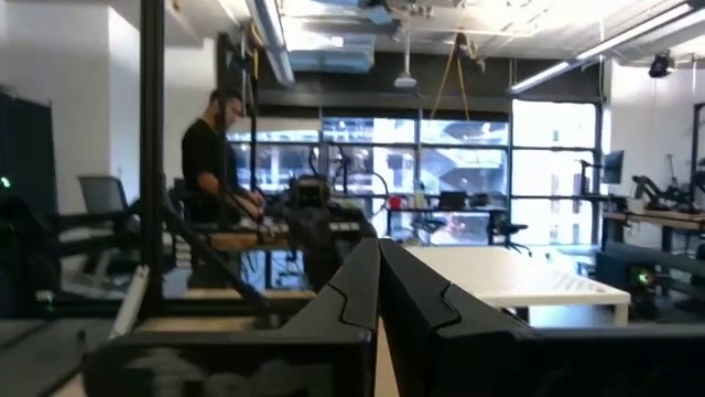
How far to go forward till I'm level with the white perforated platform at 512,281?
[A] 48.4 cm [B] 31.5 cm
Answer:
[B] 31.5 cm
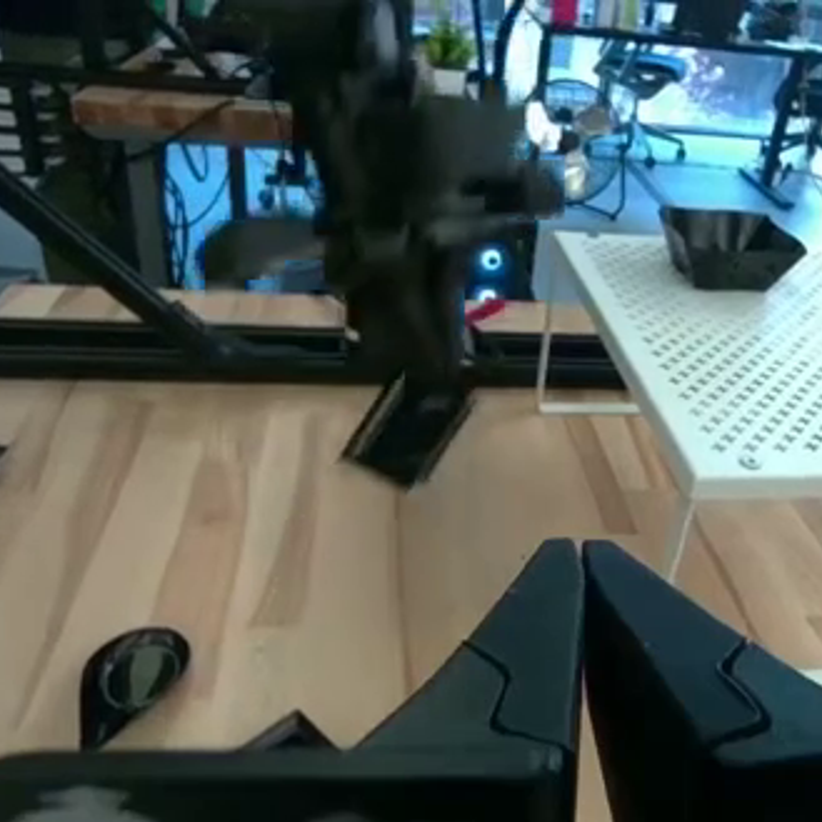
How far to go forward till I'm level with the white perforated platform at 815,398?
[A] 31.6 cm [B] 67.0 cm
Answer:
[A] 31.6 cm
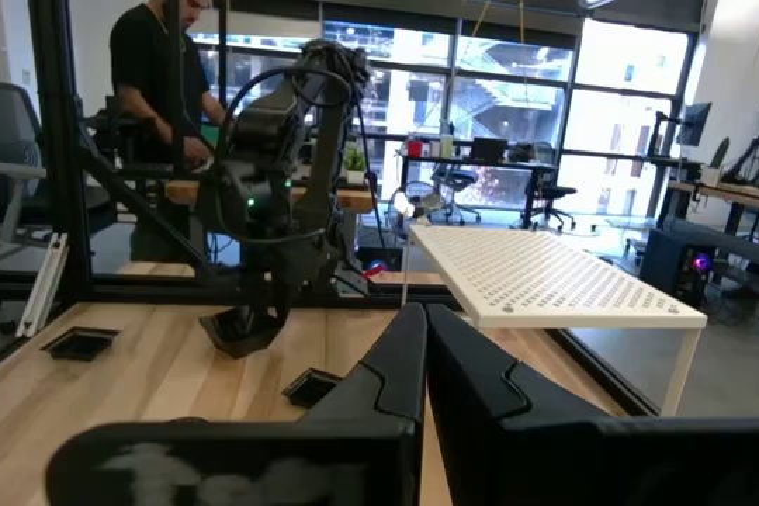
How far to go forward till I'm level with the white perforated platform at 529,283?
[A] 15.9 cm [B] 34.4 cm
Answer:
[B] 34.4 cm
